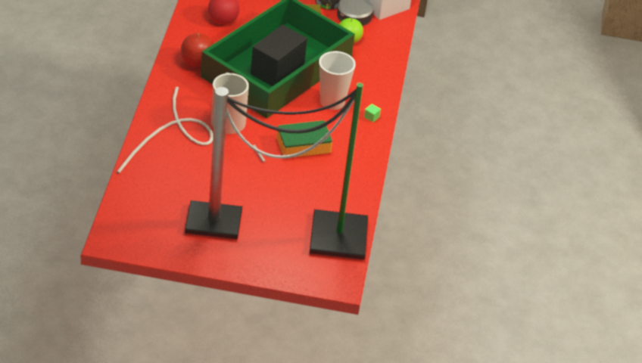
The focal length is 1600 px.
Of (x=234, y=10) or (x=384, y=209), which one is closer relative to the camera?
(x=234, y=10)

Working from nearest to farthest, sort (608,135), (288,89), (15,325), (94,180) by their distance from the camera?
(288,89)
(15,325)
(94,180)
(608,135)

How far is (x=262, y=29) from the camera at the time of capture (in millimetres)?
3708

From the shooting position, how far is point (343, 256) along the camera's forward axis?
3242 millimetres

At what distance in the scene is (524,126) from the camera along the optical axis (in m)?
4.841

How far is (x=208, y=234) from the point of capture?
3250 millimetres

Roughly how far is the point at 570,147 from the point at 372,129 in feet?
4.613

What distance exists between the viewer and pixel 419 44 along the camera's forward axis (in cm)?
508.4

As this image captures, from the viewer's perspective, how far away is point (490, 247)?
4454 mm

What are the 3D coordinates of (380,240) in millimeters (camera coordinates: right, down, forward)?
(165, 165, 4434)

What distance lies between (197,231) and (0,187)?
137.1 cm

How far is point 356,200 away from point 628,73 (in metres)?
1.967

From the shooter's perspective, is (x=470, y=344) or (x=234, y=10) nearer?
(x=234, y=10)

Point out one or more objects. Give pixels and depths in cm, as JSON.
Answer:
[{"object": "cup", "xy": [335, 77], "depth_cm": 349.7}, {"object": "can", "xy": [355, 10], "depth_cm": 378.8}]

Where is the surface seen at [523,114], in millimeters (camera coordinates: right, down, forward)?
(619, -205, 4882)

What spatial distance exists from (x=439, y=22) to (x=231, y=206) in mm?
2041

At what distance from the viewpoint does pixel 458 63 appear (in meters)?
5.032

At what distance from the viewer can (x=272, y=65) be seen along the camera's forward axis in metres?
3.570
